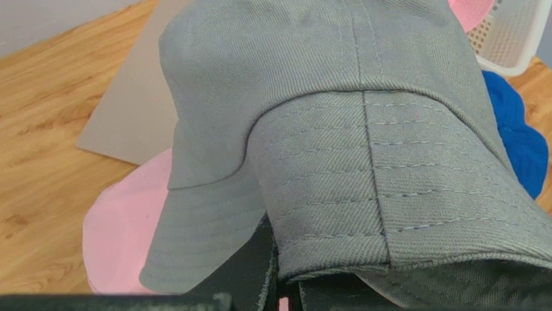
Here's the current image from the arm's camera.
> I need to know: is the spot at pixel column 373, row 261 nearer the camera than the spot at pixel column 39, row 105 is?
yep
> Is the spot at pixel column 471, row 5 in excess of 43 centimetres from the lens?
yep
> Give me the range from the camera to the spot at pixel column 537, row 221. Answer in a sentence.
I'd estimate 10.7 centimetres.
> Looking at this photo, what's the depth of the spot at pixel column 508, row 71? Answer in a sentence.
It's roughly 59.8 centimetres from the lens.
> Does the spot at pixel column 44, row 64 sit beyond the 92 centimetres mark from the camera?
nope
